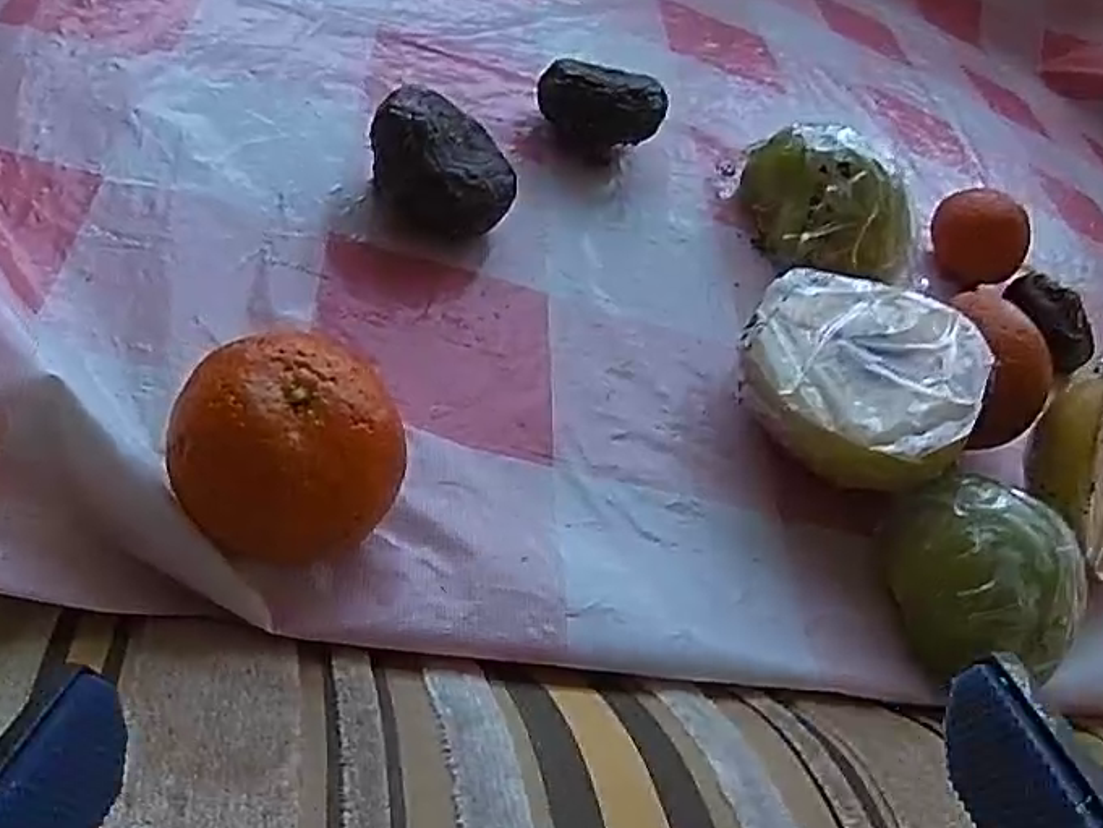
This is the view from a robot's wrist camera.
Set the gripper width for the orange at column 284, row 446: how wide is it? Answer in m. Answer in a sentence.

For the orange at column 284, row 446, the width is 0.041 meters.

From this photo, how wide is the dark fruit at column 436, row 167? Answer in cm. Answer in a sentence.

Edge to edge, the dark fruit at column 436, row 167 spans 3.9 centimeters.

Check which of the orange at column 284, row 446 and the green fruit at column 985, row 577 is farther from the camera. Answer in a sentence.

When the orange at column 284, row 446 and the green fruit at column 985, row 577 are compared by camera distance, the farther is the green fruit.

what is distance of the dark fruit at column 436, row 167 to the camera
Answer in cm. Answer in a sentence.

In camera coordinates, the dark fruit at column 436, row 167 has a depth of 23.0 centimeters.

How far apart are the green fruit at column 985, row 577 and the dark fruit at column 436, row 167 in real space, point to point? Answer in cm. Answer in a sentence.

A straight line from the green fruit at column 985, row 577 to the dark fruit at column 436, row 167 would be 15.7 centimeters long.

